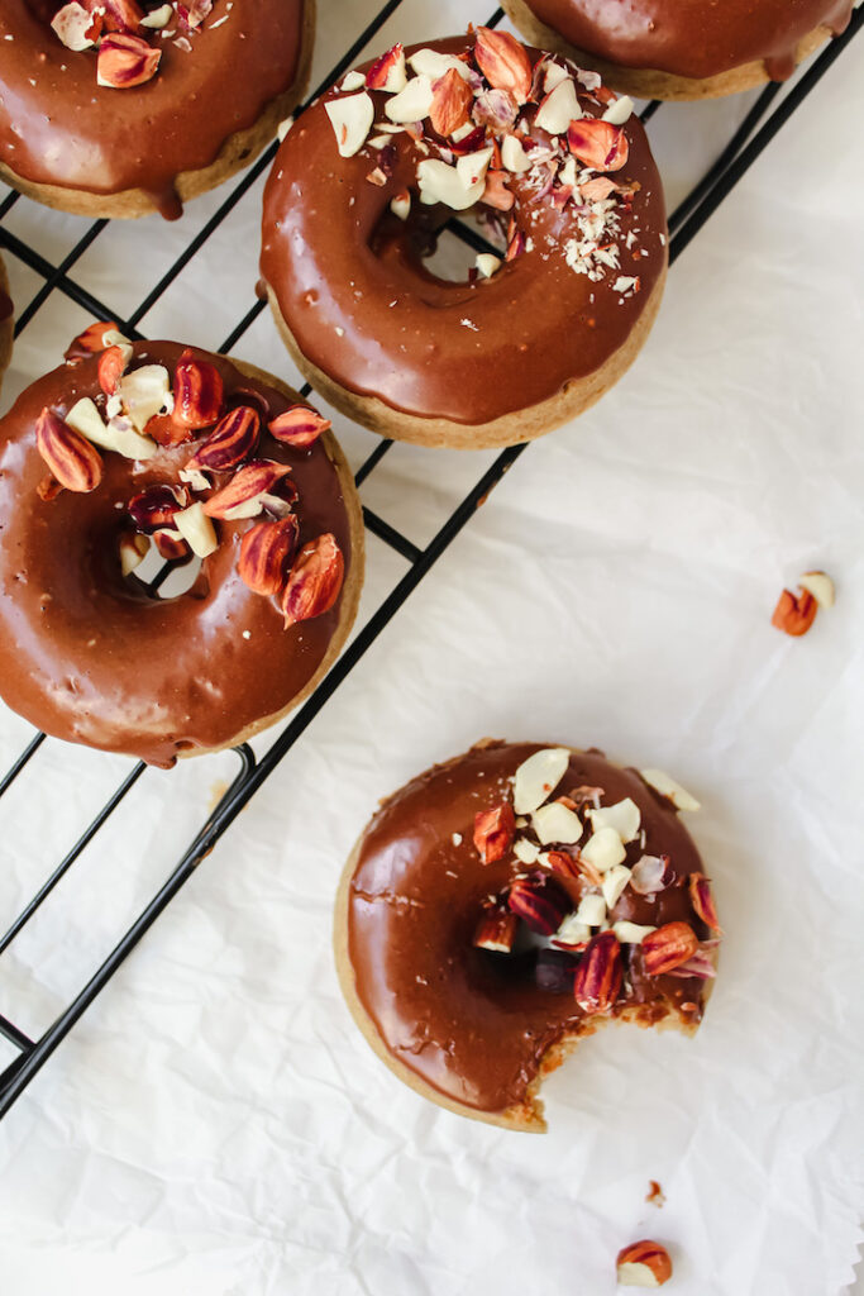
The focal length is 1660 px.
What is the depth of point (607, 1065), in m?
0.38
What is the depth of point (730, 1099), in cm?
37.8
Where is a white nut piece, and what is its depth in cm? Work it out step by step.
Position in the image: (109, 432)
Endpoints: (68, 411), (154, 453)
Span in pixels = sqrt((154 - 68)^2 + (453 - 411)^2) = 96 px
Physical span: about 1.8 cm
Distance from the camera = focal length * physical span / span in pixels = 1660 * 1.8 / 96 = 31.1 cm
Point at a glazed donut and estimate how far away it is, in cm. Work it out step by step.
Position in the image: (401, 210)
Endpoints: (359, 420), (569, 66)
Span in pixels = sqrt((569 - 359)^2 + (420 - 66)^2) = 412 px
Physical span: about 8.0 cm
Distance from the camera = focal length * physical span / span in pixels = 1660 * 8.0 / 412 = 32.2 cm
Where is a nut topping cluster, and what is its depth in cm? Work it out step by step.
Position in the image: (502, 149)
Endpoints: (353, 71), (663, 239)
Span in pixels = sqrt((663 - 353)^2 + (239 - 71)^2) = 353 px
Physical span: about 6.9 cm
Distance from the camera = focal length * physical span / span in pixels = 1660 * 6.9 / 353 = 32.4 cm
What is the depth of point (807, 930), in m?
0.38
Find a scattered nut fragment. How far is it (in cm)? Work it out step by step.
Position in the image: (314, 581)
Endpoints: (286, 628), (333, 535)
Span in pixels = sqrt((333 - 286)^2 + (628 - 535)^2) = 104 px
Physical span: about 2.0 cm
Distance from the camera = focal length * physical span / span in pixels = 1660 * 2.0 / 104 = 31.9 cm
